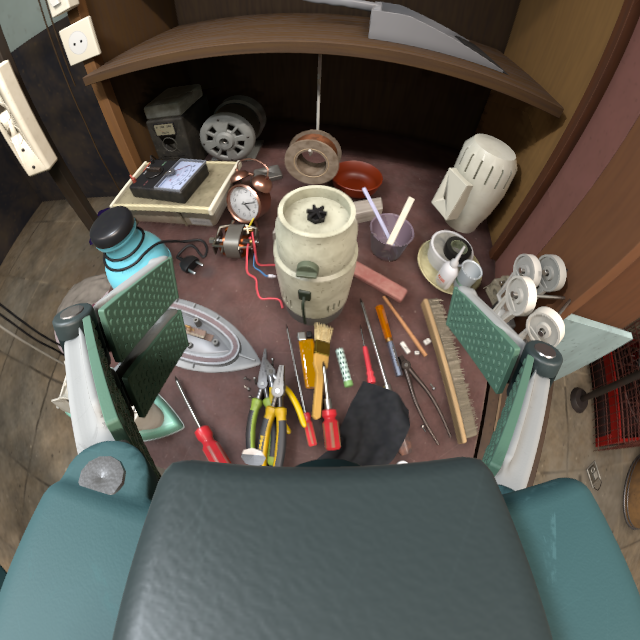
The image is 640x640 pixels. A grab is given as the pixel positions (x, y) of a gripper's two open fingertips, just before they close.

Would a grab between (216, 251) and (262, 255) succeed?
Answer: Yes

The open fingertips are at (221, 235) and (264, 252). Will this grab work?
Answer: Yes

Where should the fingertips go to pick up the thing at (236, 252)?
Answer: [[223, 234], [261, 255]]

